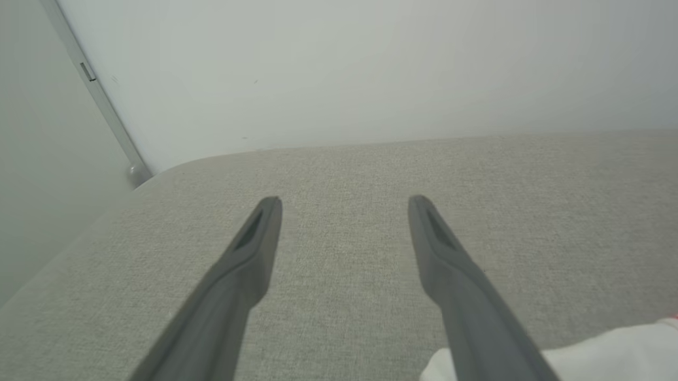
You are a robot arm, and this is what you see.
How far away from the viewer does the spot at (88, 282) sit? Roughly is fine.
about 27 cm

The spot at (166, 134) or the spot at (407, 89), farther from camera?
the spot at (166, 134)

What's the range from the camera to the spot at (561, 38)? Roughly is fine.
about 45 cm

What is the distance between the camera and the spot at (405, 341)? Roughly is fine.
about 18 cm

